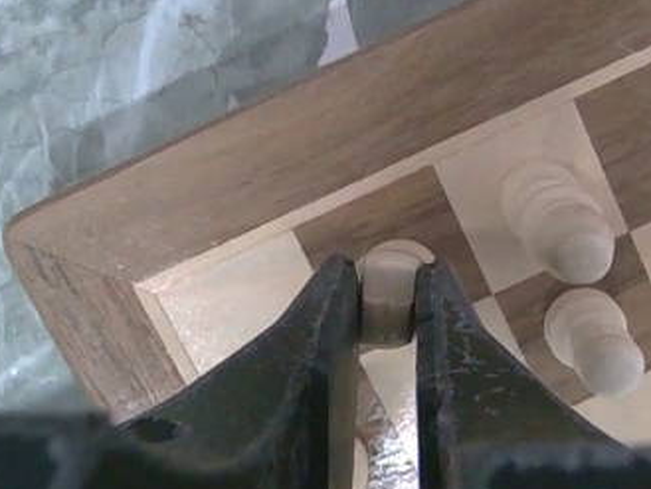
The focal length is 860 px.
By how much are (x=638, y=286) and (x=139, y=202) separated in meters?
0.102

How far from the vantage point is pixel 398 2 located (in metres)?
0.184

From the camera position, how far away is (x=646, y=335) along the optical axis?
17.4cm

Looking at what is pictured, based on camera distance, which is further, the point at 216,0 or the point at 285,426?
the point at 216,0

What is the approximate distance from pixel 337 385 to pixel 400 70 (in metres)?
0.078

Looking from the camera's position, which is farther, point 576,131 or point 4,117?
point 4,117

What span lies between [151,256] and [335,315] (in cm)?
7.2

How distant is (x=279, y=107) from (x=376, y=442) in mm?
73

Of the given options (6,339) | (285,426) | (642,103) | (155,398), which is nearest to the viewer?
(285,426)

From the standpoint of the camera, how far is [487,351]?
0.326 ft

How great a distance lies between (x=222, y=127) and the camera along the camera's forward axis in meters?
0.169

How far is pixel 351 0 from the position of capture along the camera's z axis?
0.606 feet

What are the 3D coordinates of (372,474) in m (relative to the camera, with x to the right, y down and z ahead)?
(0.011, 0.048, 0.185)

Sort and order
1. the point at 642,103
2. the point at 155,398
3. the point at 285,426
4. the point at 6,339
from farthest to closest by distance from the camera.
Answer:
the point at 6,339 > the point at 155,398 > the point at 642,103 > the point at 285,426

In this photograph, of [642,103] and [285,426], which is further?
[642,103]

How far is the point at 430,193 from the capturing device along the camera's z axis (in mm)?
170

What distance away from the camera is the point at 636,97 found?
162mm

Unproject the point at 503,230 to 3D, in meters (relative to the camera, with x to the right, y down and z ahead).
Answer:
(0.036, -0.003, 0.171)

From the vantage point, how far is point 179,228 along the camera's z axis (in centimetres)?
17.4

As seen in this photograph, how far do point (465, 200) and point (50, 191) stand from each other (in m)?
0.094

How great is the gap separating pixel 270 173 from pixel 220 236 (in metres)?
0.016

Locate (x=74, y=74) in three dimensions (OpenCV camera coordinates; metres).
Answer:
(-0.054, -0.038, 0.193)

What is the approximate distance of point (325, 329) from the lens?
0.350 ft
